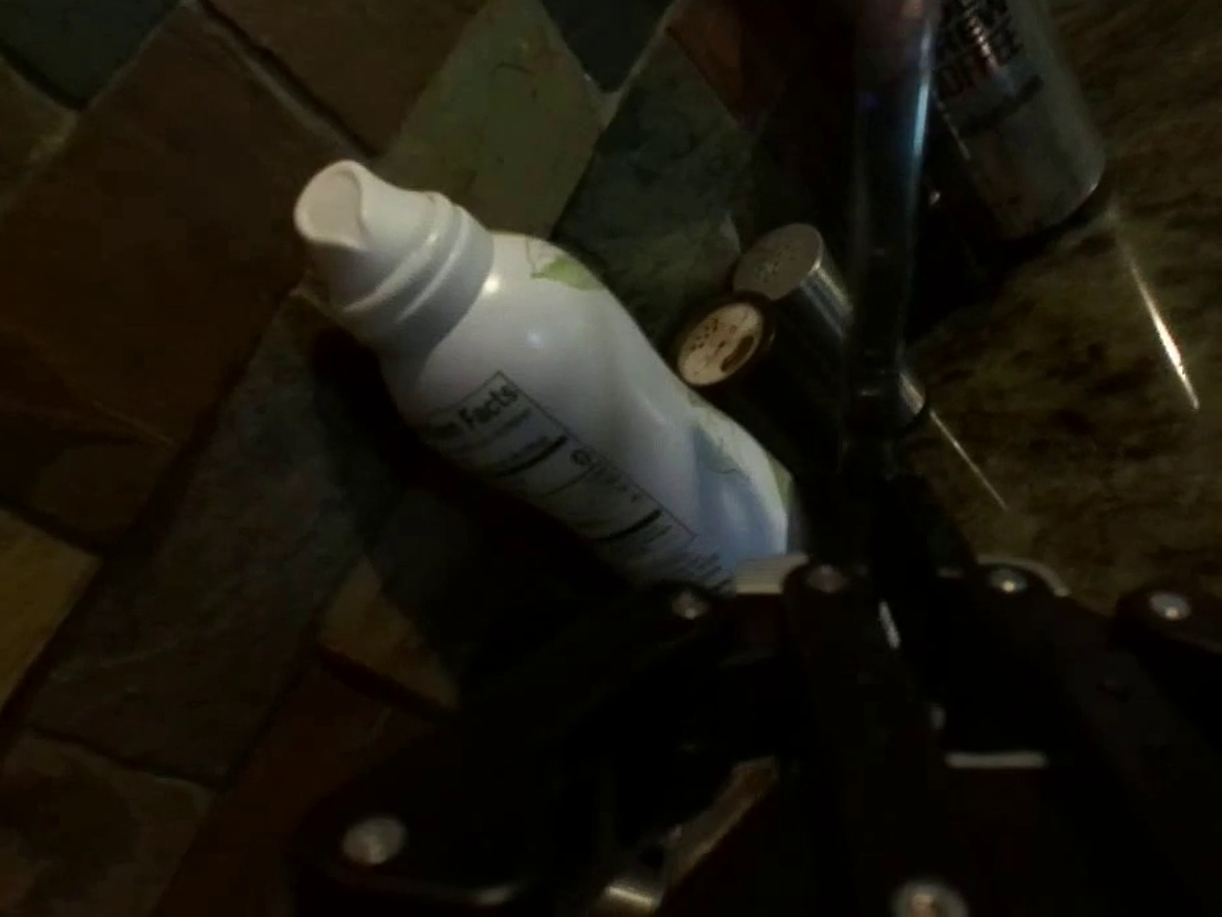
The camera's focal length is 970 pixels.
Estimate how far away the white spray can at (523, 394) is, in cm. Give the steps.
Physical size: about 5.0 cm
Edges: (455, 462), (618, 301)
Size in pixels = sqrt((618 - 455)^2 + (462 - 301)^2) = 229 px
Distance from the camera = focal length * physical size / size in pixels = 970 * 5.0 / 229 = 21.2 cm
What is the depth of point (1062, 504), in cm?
29.4
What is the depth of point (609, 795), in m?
0.105
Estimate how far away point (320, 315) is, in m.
0.215
